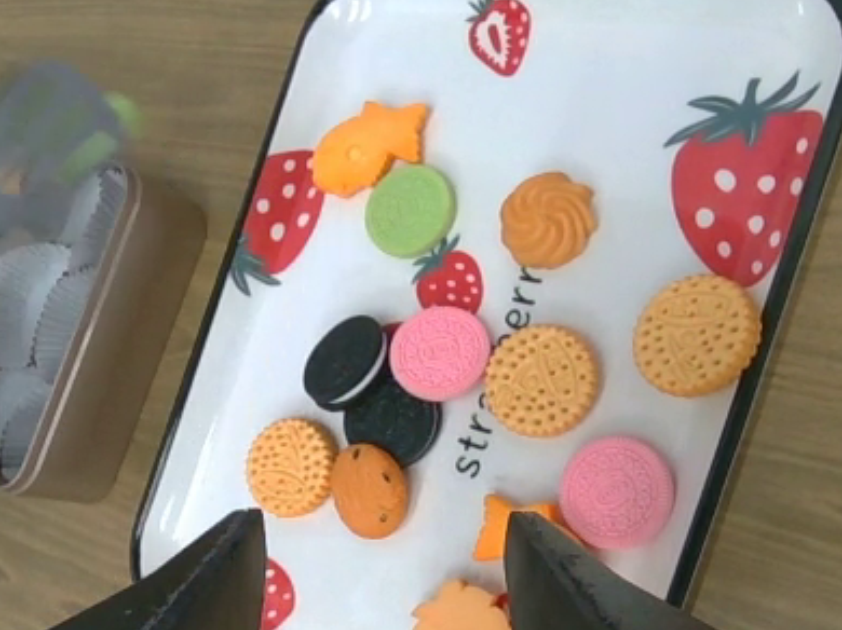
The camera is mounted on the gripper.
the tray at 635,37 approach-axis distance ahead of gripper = 28 centimeters.
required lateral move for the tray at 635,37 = Right.
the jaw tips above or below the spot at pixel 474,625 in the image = Above.
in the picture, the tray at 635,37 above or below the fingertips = Above.
